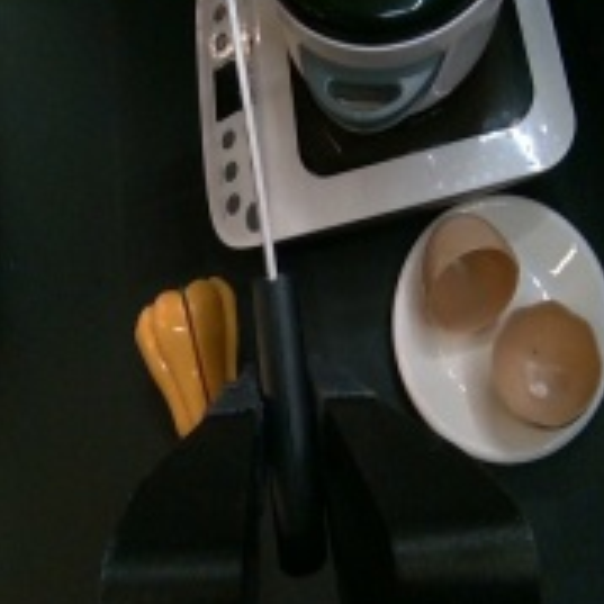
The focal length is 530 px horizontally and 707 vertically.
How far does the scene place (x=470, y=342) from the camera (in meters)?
0.276

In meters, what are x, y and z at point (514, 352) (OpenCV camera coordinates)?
(0.102, 0.018, 0.262)

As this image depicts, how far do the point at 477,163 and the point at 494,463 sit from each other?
0.112 m

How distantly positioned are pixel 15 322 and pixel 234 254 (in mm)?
151

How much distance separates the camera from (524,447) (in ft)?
0.846

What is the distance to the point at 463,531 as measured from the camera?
7.5 cm

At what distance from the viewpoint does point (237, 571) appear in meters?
0.070

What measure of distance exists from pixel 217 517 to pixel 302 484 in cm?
3.7

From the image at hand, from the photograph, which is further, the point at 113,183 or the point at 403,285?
the point at 113,183

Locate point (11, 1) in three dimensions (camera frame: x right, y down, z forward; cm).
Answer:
(-22.7, -17.7, 40.3)

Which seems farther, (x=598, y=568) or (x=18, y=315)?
(x=18, y=315)

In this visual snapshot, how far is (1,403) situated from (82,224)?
10.0 centimetres

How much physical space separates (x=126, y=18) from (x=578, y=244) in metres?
0.313

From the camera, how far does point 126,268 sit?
1.079 feet

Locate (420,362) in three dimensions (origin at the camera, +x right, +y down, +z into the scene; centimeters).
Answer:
(6.0, 2.3, 27.6)

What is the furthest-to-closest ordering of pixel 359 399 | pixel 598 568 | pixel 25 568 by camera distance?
pixel 25 568 → pixel 598 568 → pixel 359 399

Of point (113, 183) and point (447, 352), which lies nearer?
point (447, 352)

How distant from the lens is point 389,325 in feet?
0.960

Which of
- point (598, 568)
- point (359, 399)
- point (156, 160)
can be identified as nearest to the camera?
point (359, 399)

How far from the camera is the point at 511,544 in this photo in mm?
75

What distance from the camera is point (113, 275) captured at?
329 millimetres

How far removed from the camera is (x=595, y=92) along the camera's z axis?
11.95 inches

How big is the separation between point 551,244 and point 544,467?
0.084 metres
